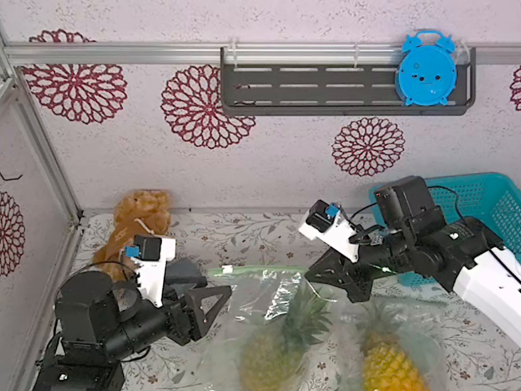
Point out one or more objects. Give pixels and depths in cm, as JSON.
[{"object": "blue alarm clock", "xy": [426, 72], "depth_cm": 90.2}]
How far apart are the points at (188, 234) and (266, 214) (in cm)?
20.1
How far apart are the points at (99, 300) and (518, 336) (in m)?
0.46
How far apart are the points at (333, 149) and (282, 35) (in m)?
0.30
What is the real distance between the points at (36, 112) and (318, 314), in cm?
75.2
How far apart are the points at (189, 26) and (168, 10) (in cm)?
4.5
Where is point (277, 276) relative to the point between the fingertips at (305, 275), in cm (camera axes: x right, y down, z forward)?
-4.4, 0.1, -1.5
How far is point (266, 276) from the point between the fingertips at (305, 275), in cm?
6.4
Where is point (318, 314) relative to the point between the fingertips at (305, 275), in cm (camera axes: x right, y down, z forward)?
2.3, 6.6, 4.4
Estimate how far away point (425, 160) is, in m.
1.18
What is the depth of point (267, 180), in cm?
121.9
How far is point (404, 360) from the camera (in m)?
0.87
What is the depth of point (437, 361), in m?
0.96
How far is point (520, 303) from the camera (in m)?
0.51
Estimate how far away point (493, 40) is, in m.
0.95
